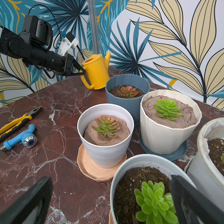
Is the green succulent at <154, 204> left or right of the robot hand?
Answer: right
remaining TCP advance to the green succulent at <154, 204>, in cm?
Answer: 3.9
